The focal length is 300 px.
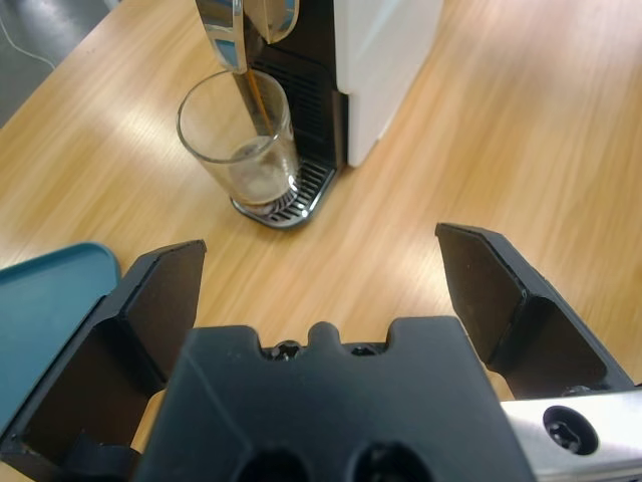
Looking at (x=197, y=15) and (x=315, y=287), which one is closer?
(x=315, y=287)

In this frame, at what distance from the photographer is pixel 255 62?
194 millimetres

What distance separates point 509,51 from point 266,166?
31.6 cm

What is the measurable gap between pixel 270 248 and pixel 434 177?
0.556 feet

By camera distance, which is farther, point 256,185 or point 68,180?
point 68,180

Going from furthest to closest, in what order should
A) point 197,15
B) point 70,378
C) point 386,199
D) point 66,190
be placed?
point 197,15, point 66,190, point 386,199, point 70,378

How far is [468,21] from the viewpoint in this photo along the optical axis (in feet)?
1.106

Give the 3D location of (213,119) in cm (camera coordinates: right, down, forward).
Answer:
(-8.2, -10.0, 21.3)

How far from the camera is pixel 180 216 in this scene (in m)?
0.292

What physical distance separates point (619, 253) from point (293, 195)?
284mm

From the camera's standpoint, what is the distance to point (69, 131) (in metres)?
0.333

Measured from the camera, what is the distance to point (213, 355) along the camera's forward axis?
2.12 inches

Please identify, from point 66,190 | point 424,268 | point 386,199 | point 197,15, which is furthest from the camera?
point 197,15

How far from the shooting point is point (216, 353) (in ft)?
0.178

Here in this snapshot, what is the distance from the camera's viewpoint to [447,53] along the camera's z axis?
32.5 centimetres

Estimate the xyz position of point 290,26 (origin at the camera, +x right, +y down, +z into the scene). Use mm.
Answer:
(-18, -116, 147)

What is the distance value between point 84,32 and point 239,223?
206.5 cm

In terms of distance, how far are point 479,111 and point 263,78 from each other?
22.6cm

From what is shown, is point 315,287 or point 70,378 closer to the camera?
point 70,378

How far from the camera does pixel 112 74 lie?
1.160 feet

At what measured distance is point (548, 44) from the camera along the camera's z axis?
1.050 feet

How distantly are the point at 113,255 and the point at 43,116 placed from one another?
22.4 centimetres

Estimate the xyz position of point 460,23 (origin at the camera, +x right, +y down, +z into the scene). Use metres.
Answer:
(0.153, -0.271, 0.337)
